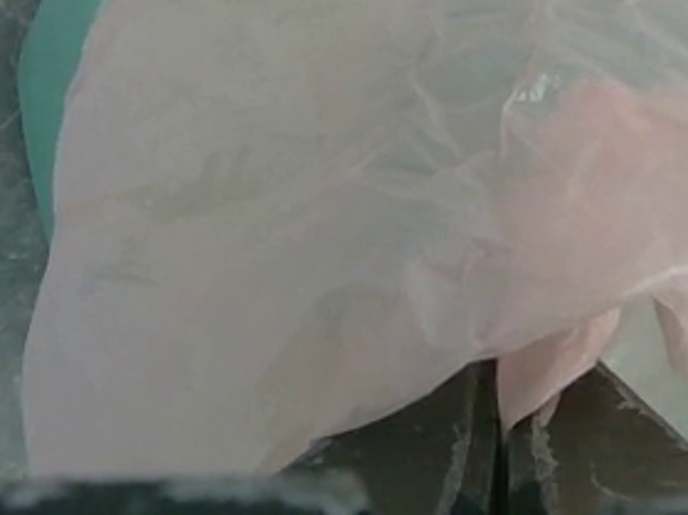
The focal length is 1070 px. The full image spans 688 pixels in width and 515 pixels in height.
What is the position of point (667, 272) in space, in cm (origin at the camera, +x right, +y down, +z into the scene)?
(3.3, 0.2, 10.7)

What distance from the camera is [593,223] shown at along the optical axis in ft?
0.355

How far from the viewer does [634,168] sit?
0.111 meters

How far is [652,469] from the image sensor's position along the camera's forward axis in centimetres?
7.7

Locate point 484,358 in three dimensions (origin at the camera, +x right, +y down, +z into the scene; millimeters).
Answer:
(14, 10, 103)

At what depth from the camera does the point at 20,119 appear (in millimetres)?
455

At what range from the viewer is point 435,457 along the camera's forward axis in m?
0.082

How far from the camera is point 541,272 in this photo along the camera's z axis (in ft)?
0.348

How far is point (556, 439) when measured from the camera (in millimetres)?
85

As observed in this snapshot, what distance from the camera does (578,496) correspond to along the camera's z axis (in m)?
0.073

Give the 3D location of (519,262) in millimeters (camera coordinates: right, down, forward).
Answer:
(18, 0, 107)

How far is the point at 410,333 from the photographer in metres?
0.107
